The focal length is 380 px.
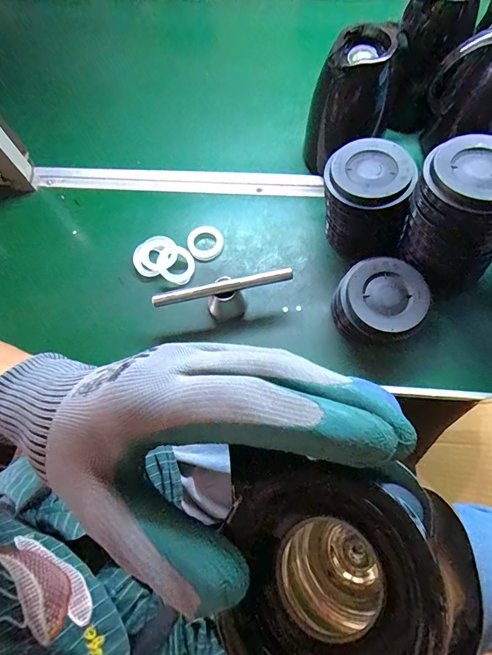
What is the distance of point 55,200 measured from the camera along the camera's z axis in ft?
2.194

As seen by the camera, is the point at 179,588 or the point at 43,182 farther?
the point at 43,182

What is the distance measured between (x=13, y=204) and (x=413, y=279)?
723 mm

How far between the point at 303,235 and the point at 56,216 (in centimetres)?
45.2

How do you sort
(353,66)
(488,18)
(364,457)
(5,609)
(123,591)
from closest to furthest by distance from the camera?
(364,457), (5,609), (123,591), (353,66), (488,18)

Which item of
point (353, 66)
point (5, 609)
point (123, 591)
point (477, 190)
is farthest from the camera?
point (353, 66)

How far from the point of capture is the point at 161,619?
34.7 cm

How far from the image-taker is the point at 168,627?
0.349m

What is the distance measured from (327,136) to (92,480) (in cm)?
61.9

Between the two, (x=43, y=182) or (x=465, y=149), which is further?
(x=43, y=182)

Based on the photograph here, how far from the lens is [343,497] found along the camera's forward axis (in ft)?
0.500

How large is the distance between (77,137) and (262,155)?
51.5cm

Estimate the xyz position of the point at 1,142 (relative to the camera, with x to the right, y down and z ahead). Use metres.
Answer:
(-0.360, -0.273, 0.552)

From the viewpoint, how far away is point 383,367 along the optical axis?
0.599 meters

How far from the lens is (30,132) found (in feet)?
2.094

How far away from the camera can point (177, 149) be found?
101.9cm

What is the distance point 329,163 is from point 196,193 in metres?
0.248

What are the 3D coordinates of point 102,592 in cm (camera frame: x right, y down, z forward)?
(-11.3, 20.9, 29.5)

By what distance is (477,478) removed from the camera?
1.579 ft

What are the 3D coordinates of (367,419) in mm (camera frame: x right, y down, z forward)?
(38, 29, 119)

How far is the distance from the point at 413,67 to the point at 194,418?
70.6cm

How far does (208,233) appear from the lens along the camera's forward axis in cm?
61.1

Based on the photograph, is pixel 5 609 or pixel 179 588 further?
pixel 5 609
